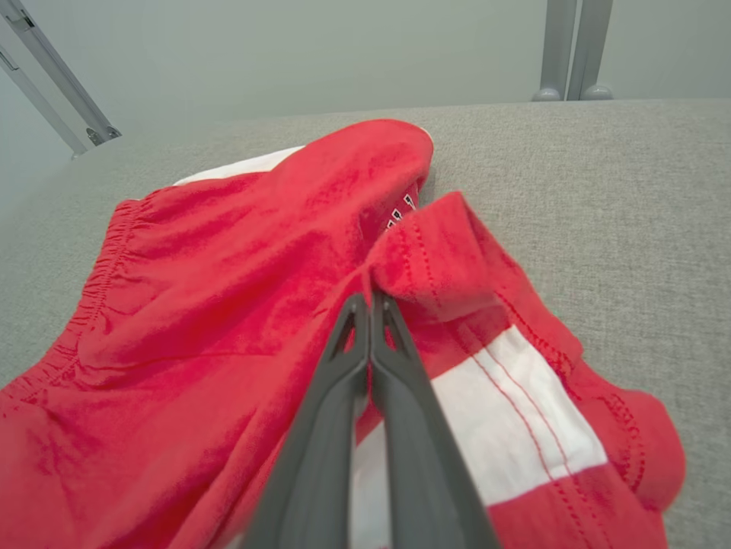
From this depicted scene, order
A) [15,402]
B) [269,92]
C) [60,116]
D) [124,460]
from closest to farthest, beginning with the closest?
[124,460]
[15,402]
[269,92]
[60,116]

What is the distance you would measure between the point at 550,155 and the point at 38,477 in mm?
298

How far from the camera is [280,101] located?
2.319 feet

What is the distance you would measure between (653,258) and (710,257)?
2.2 centimetres

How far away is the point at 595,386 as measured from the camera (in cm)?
12.7

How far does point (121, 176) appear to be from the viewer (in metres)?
0.369

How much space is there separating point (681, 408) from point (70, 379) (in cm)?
26.6

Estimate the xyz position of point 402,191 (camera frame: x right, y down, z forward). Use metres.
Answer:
(0.018, -0.041, 0.186)

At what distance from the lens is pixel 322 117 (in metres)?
0.365

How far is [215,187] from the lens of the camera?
9.14 inches

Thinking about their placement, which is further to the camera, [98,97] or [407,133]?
[98,97]

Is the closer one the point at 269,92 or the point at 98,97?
the point at 269,92

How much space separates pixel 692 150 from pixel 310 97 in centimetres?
60.2

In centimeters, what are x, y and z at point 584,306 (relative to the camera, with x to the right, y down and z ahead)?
(9.4, 1.4, 16.3)

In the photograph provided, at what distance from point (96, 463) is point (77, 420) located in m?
0.033

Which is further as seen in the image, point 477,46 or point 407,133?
point 477,46

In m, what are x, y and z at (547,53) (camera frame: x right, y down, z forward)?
(0.251, -0.303, 0.512)

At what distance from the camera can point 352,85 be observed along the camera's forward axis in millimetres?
637

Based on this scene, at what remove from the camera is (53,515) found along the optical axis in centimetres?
11.5

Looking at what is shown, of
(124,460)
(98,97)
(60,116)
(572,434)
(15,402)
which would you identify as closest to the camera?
(572,434)

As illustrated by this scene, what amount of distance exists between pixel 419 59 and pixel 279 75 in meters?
0.257

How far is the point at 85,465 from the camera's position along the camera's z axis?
0.453 feet

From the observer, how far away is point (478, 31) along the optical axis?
517mm
